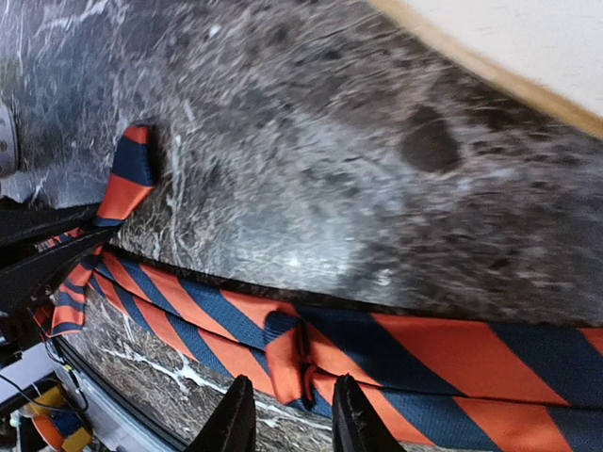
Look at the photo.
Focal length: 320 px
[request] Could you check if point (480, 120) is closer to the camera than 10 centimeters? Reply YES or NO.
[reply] YES
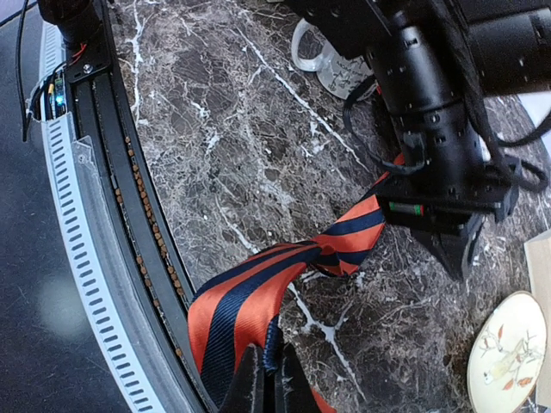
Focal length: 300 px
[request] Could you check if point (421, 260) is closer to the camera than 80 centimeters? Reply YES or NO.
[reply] YES
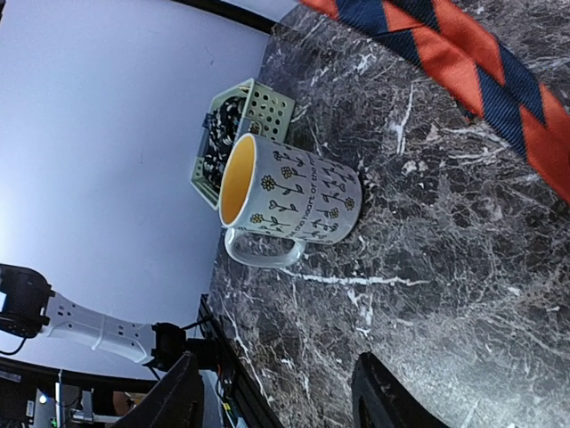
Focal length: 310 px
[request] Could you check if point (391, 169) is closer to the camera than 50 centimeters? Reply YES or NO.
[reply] YES
